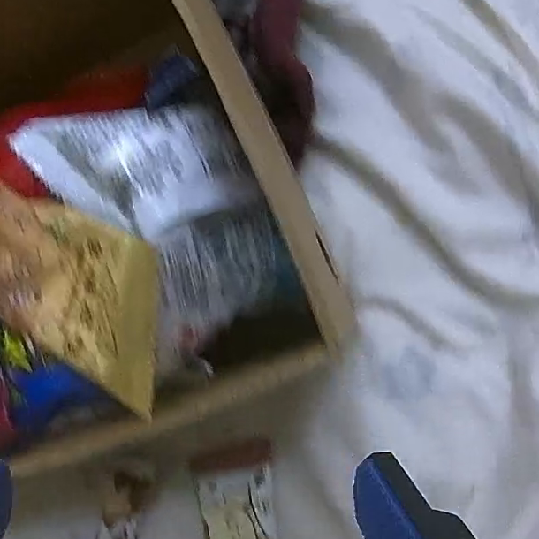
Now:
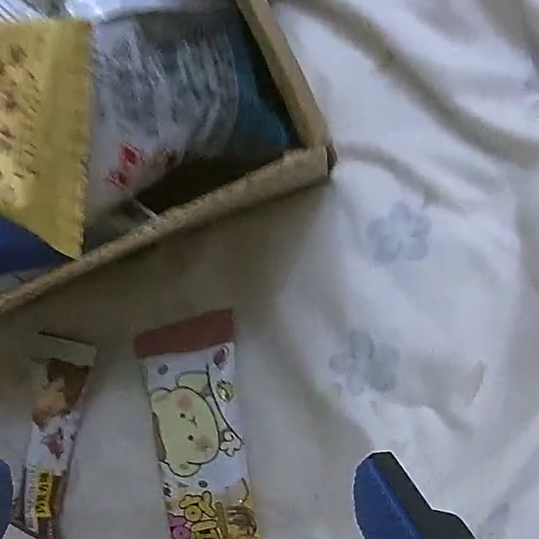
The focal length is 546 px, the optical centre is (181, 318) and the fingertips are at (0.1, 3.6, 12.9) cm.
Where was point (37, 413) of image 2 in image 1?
[106, 515]
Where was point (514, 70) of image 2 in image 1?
[513, 225]
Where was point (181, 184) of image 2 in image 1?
[229, 339]
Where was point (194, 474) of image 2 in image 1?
out of view
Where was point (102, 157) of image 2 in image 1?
[167, 337]
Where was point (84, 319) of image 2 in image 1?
[147, 440]
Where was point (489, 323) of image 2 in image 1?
[482, 449]
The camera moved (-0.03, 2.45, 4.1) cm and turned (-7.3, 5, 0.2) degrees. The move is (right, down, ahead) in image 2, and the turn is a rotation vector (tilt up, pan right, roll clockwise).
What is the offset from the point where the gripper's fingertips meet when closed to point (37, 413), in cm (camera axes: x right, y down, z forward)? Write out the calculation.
In image 1: (106, 515)
Lens distortion: too large to triangulate
Estimated depth ≈ 21.0 cm
Right of the camera ≈ -5.7 cm
Down from the camera ≈ 3.8 cm
Offset = (right, down, depth) - fingertips = (-5.7, 3.8, 21.0) - (0.1, 3.6, 12.9) = (-5.8, 0.2, 8.1) cm
If I closed now, would that point be between the fingertips? no
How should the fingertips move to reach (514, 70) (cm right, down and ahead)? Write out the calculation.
In image 1: (513, 225)
Lens distortion: too large to triangulate
Estimated depth ≈ 14.9 cm
Right of the camera ≈ 11.6 cm
Down from the camera ≈ -8.6 cm
Offset = (right, down, depth) - fingertips = (11.6, -8.6, 14.9) - (0.1, 3.6, 12.9) = (11.5, -12.2, 2.0) cm
If I closed now, would that point be between the fingertips? no
